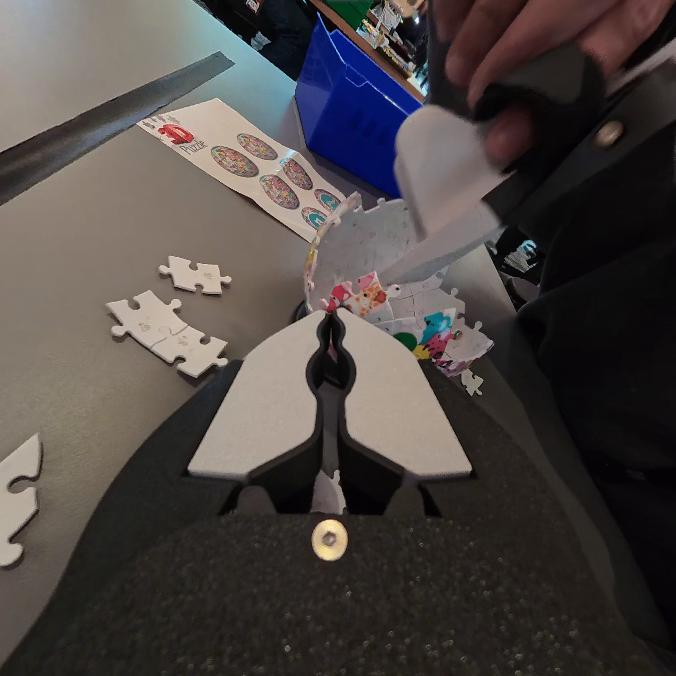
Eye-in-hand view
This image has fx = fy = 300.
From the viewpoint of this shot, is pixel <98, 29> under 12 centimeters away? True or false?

False

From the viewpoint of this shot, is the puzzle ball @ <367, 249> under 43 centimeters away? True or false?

True

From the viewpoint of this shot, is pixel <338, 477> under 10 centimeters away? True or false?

False

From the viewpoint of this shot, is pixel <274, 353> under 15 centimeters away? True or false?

True

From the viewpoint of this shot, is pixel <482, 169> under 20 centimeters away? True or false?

True

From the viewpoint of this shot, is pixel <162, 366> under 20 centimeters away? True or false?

True

